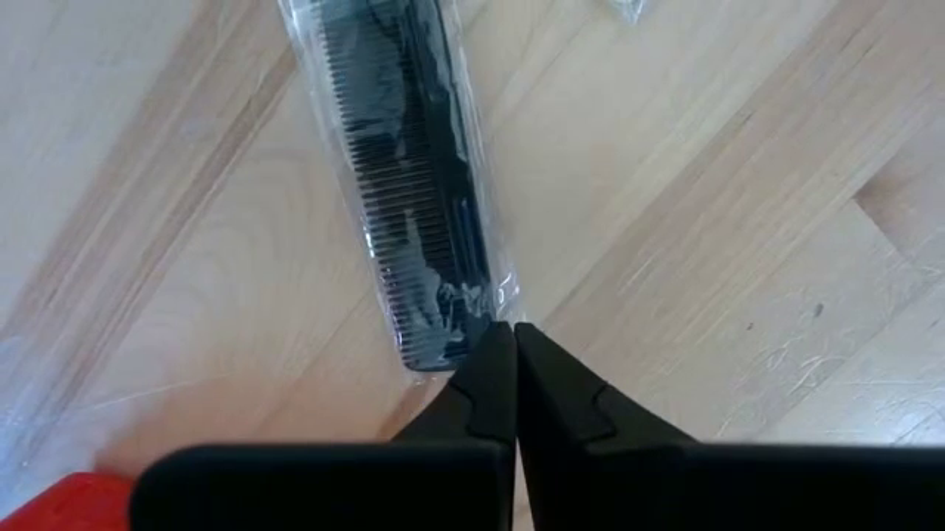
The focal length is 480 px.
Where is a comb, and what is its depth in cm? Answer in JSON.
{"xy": [386, 49], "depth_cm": 11.2}
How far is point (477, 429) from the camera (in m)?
0.061
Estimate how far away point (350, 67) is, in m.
0.113
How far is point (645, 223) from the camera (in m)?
0.136
